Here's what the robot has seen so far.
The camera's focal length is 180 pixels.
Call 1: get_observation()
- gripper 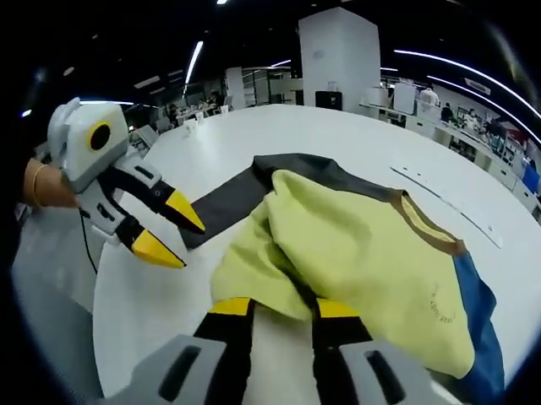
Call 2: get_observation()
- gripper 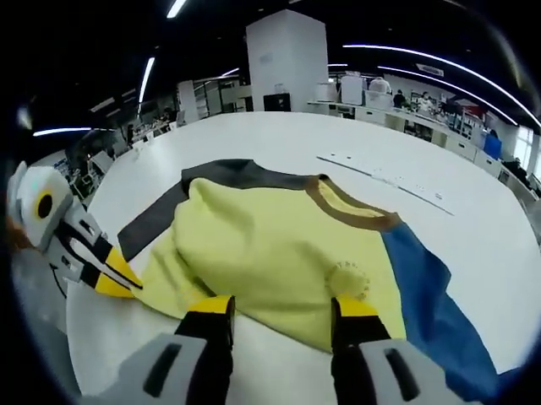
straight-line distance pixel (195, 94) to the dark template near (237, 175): 670.9 cm
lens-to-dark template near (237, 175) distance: 27.9 cm
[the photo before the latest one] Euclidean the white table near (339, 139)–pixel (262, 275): 46.5 cm
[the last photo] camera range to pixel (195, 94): 466.6 cm
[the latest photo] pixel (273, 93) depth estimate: 232.7 cm
